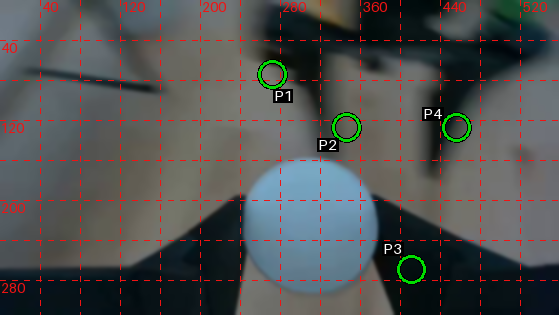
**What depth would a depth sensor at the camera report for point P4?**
0.177 metres

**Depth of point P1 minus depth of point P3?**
0.286 metres

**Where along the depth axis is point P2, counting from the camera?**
0.322 metres

